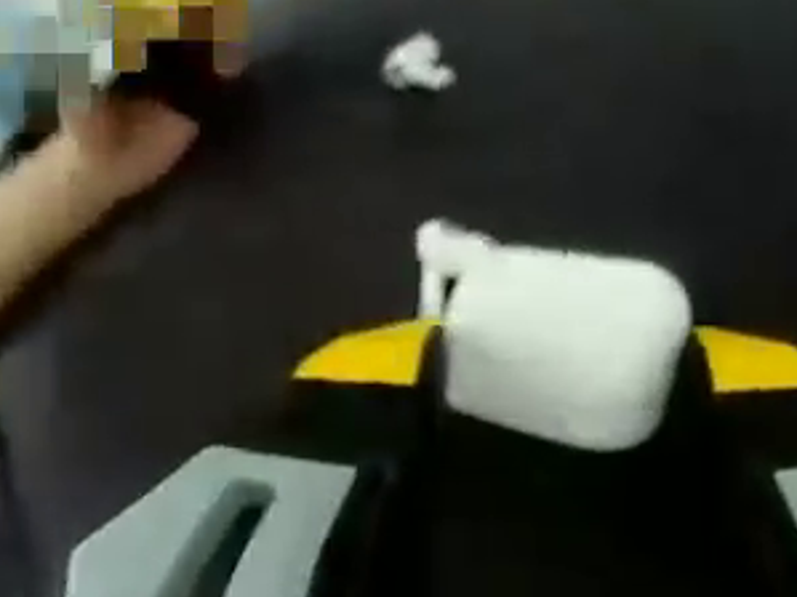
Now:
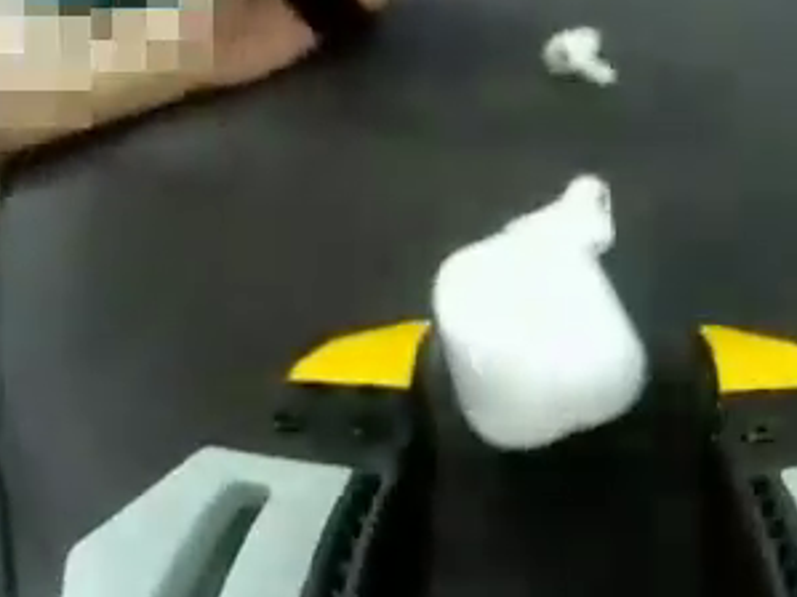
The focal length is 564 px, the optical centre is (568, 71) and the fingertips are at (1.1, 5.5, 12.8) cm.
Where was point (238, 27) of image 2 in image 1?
[120, 140]
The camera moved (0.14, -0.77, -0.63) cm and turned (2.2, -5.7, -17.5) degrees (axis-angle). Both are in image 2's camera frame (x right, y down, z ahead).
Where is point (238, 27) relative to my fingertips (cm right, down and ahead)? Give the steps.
In image 1: (120, 140)
Lens distortion: too large to triangulate
Depth ≈ 24.6 cm
Right of the camera ≈ -16.4 cm
Down from the camera ≈ -2.2 cm
From the fingertips = (right, down, depth) - fingertips = (-16.4, -2.2, 24.6) - (1.1, 5.5, 12.8) = (-17.5, -7.7, 11.8) cm
Between the fingers? no
